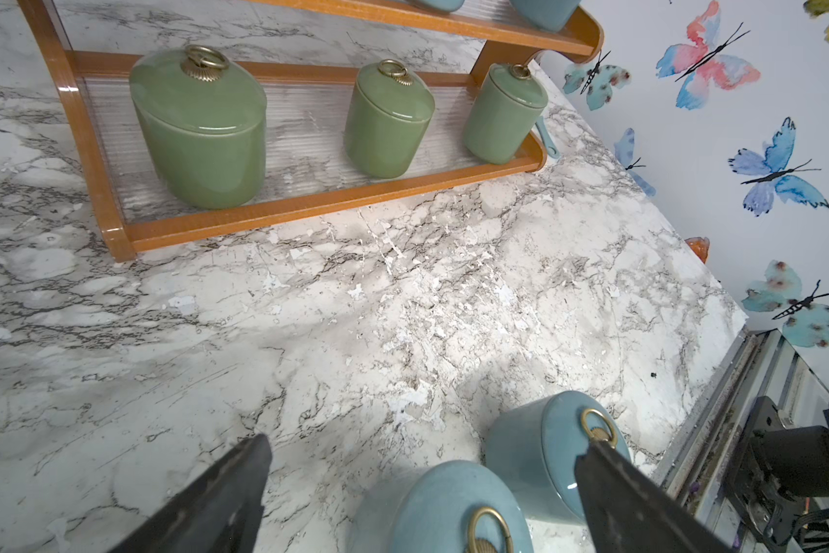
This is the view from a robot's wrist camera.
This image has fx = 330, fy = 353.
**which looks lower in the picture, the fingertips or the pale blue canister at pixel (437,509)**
The pale blue canister at pixel (437,509) is lower in the picture.

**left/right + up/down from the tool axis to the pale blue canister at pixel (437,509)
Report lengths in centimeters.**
Go 0.7 centimeters to the right and 7.3 centimeters down.

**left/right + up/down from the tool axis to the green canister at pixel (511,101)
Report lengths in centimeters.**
Go 10.2 centimeters to the right and 7.6 centimeters up.

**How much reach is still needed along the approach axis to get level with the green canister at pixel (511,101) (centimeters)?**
That'd be 34.3 centimeters.

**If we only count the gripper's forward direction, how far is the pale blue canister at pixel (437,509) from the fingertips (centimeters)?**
Estimated 2.5 centimeters.

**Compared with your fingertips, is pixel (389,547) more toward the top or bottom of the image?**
Pixel (389,547) is closer to the bottom edge than the fingertips.

